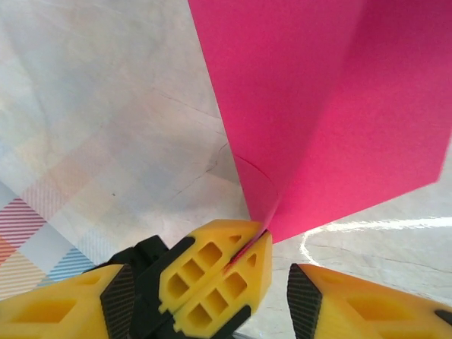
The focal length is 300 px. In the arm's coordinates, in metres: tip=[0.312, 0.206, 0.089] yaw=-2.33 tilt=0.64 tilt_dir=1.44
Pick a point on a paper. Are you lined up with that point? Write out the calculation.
Paper: pixel (323, 97)
Going straight down, the gripper lands at: (296, 134)
Offset right in the picture ~ 0.006 m
Offset up in the picture ~ 0.022 m
Picture right, in the arm's axes = (cos(yaw), sin(yaw)) = (cos(-2.33), sin(-2.33)) = (-0.688, -0.725)
Picture up, in the arm's axes = (-sin(yaw), cos(yaw)) = (0.725, -0.688)
Move = offset right * picture right + offset up * picture up = 0.006 * (-0.688, -0.725) + 0.022 * (0.725, -0.688) = (0.012, -0.019) m
New position = tip + move = (0.312, 0.206) + (0.012, -0.019) = (0.324, 0.187) m
Distance to move = sqrt(0.012**2 + (-0.019)**2) = 0.022 m
Lined up (within 0.02 m)? 0.022 >= 0.02, so no
